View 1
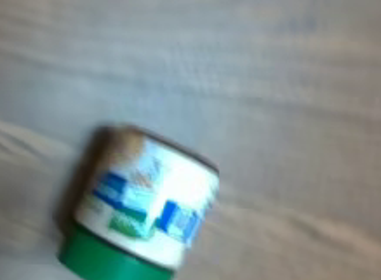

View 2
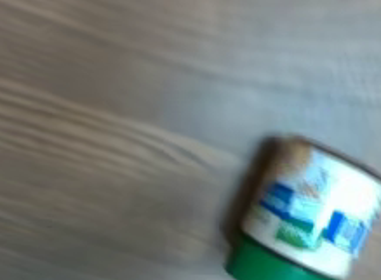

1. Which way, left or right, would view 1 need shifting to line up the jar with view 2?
Right
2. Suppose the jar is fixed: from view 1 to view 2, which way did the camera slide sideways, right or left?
Left
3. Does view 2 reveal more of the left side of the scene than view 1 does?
Yes
